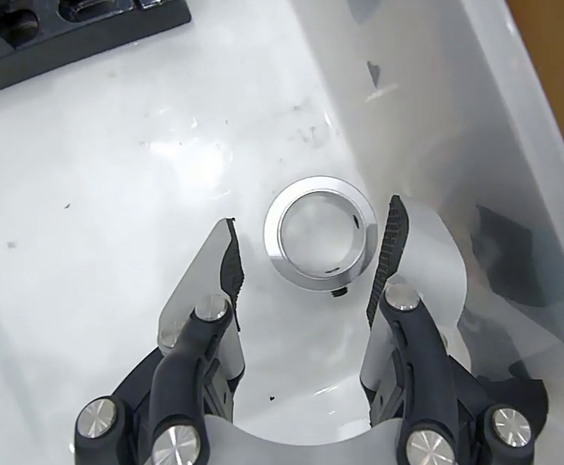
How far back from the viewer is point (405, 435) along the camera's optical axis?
6.0 cm

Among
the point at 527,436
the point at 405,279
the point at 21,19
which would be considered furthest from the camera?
the point at 21,19

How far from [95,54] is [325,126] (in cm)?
10.5

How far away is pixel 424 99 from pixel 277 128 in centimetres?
7.6

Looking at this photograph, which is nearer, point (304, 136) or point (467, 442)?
point (467, 442)

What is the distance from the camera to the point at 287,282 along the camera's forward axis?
158mm

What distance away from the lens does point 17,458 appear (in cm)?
15.6

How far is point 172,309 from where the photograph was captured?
9.4cm

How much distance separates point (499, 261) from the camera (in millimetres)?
92

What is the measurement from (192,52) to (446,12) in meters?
0.118

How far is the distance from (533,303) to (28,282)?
0.615ft

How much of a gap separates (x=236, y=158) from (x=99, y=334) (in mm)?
94

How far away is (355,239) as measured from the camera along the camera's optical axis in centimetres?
15.9

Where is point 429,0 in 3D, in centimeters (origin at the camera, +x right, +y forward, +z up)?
(3.5, 7.9, 5.7)

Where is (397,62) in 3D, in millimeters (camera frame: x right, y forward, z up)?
(35, 104, 53)

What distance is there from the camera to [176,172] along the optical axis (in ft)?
0.518

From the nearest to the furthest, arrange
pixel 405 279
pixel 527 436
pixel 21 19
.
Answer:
pixel 527 436
pixel 405 279
pixel 21 19

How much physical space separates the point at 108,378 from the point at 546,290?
0.546 feet

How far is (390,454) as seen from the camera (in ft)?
0.197

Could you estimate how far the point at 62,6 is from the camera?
141mm

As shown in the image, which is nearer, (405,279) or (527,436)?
(527,436)

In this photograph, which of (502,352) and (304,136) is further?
(304,136)

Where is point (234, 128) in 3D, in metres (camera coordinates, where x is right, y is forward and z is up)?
(-0.023, 0.159, 0.046)
